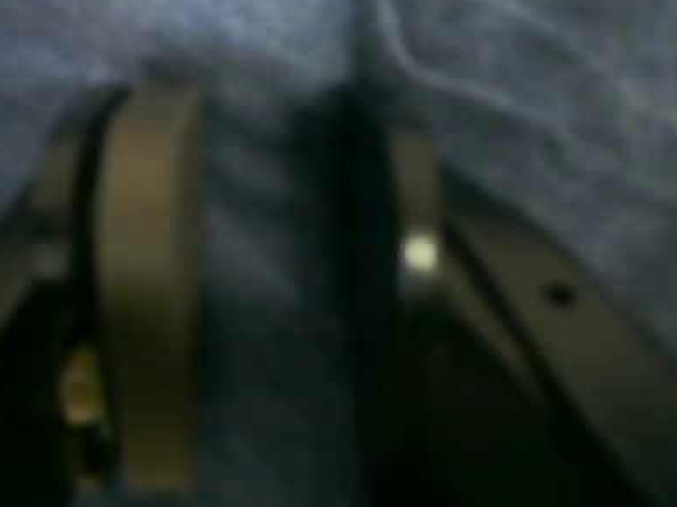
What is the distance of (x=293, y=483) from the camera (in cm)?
10.7

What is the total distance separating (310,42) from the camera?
4.18 inches

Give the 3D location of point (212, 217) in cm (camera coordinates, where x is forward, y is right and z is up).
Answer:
(10.8, -1.5, 0.4)

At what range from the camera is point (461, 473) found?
0.300 ft

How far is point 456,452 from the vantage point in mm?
91

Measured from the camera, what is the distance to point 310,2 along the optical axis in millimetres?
105

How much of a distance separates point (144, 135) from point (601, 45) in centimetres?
5.1

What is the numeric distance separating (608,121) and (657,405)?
0.141 feet

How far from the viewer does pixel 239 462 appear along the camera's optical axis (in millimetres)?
108

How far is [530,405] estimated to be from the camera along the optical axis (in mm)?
78

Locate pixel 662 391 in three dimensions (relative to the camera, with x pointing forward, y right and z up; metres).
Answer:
(0.073, 0.024, -0.010)

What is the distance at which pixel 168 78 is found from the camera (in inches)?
4.21

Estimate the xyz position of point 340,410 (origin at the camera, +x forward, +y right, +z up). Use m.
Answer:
(0.108, 0.000, -0.017)

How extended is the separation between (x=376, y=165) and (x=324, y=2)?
0.02 m

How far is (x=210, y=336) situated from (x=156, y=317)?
0.02 metres

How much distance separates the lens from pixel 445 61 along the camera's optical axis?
0.11 m
